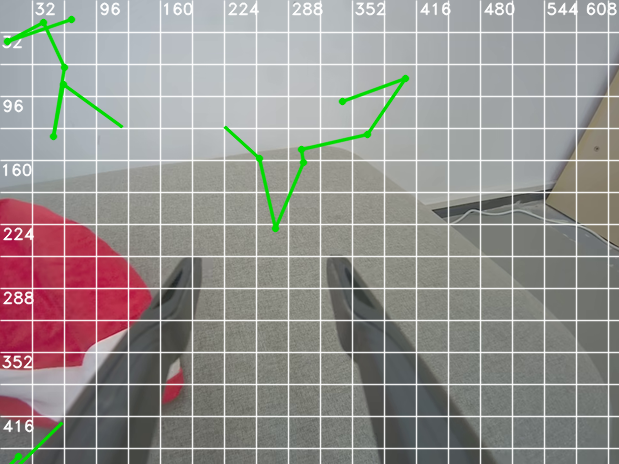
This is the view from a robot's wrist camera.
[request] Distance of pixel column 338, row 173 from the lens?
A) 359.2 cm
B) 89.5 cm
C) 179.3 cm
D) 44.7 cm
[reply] D) 44.7 cm
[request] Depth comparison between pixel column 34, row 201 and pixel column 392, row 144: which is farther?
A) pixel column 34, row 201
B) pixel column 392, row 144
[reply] B) pixel column 392, row 144
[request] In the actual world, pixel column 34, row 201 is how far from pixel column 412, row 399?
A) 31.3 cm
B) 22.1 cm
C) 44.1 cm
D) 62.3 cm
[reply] C) 44.1 cm
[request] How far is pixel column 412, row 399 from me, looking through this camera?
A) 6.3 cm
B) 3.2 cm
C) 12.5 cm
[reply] A) 6.3 cm
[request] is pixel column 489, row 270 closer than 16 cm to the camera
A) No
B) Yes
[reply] A) No
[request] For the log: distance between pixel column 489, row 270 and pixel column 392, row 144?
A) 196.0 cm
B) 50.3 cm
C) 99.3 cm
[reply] B) 50.3 cm
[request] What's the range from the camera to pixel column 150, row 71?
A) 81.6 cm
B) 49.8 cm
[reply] B) 49.8 cm
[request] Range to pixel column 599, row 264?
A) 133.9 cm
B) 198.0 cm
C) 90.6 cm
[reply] C) 90.6 cm
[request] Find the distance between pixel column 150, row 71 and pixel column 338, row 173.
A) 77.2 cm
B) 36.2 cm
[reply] B) 36.2 cm
